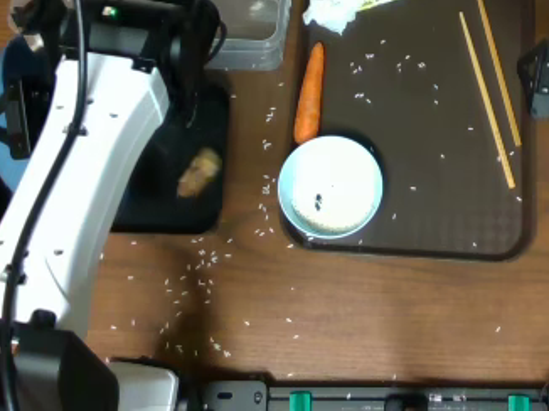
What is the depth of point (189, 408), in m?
0.705
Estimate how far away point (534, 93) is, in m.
0.627
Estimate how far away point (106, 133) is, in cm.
47.6
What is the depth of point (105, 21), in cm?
52.1
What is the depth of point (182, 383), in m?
0.700
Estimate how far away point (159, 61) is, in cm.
51.1
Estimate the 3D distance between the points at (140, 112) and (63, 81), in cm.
5.2
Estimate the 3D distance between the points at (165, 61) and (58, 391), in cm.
22.0
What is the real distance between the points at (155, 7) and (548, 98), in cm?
31.8
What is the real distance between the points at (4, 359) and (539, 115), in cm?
42.7
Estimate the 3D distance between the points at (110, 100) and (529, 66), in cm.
36.8
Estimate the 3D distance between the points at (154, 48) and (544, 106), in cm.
31.6
